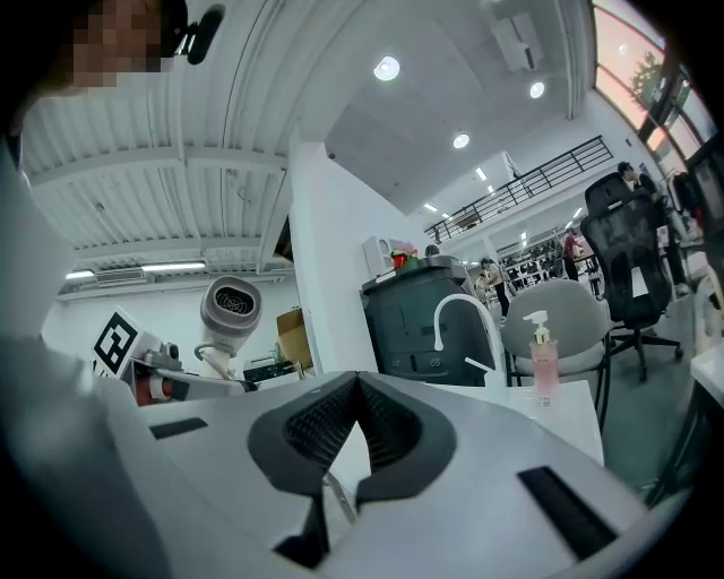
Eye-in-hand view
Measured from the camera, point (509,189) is 4099 millimeters away.
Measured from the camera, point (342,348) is 843 millimeters away.
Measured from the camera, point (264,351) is 3417 millimeters away.
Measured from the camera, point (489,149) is 3567 millimeters away.
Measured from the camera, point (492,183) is 4388 millimeters away.
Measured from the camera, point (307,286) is 1024 millimeters away.
